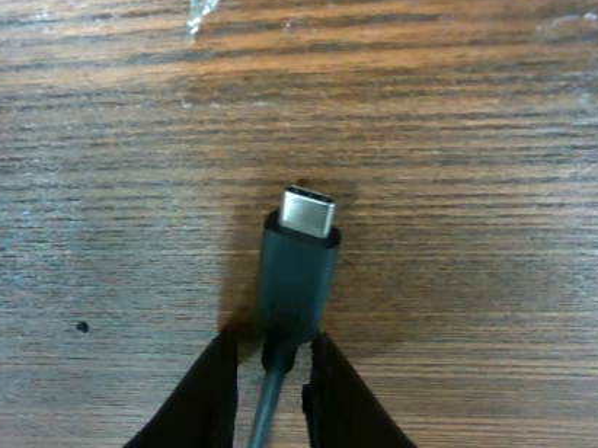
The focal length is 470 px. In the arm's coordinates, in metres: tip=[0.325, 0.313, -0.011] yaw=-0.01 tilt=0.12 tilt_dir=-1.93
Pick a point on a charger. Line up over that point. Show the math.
Charger: pixel (299, 266)
Where the gripper would land: (273, 358)
Gap right in the image ≈ 0.005 m
Gap up in the image ≈ 0.026 m
Image right, in the arm's axes = (cos(yaw), sin(yaw)) = (cos(-0.01), sin(-0.01)) = (1.000, -0.010)
Image up, in the arm's axes = (-sin(yaw), cos(yaw)) = (0.010, 1.000)
Move = gap right * image right + gap up * image up = 0.005 * (1.000, -0.010) + 0.026 * (0.010, 1.000) = (0.005, 0.026) m
New position = tip + move = (0.325, 0.313) + (0.005, 0.026) = (0.330, 0.339) m
Length of the move = sqrt(0.005^2 + 0.026^2) = 0.026 m
Lined up already (within 0.02 m)? 0.026 >= 0.02, so no
